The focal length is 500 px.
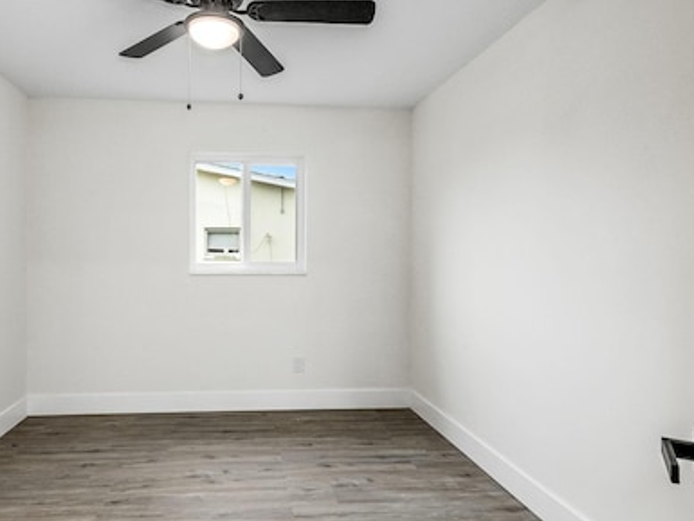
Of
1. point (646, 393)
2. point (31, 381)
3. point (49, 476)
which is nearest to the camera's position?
point (646, 393)

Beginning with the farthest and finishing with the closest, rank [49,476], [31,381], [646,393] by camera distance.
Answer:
1. [31,381]
2. [49,476]
3. [646,393]

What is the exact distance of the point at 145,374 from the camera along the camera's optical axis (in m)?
3.64

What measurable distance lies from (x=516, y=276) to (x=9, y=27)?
291cm

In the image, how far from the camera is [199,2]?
191 cm

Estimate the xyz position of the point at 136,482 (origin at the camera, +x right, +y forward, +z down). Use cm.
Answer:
(-112, 251, 117)

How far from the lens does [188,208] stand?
3.73 meters

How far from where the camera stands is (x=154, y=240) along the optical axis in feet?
12.1

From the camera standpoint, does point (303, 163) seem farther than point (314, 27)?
Yes

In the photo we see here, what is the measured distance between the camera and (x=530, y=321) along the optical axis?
2.57 m

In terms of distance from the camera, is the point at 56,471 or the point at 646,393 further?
the point at 56,471

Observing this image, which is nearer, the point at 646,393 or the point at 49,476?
the point at 646,393

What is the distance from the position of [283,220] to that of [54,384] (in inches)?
85.1

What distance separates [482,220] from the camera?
3.05 meters

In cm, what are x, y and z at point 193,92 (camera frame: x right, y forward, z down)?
(-112, 347, -121)

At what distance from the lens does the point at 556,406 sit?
2.38 meters

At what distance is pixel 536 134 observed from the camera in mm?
2544

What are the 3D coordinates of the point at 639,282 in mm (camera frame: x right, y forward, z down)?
(1003, 1945, 75)

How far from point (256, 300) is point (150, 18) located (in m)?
2.16

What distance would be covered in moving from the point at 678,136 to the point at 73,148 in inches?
141

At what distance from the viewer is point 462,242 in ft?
10.8

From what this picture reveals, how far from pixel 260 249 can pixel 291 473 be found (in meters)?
1.86

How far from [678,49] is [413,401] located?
2896 mm
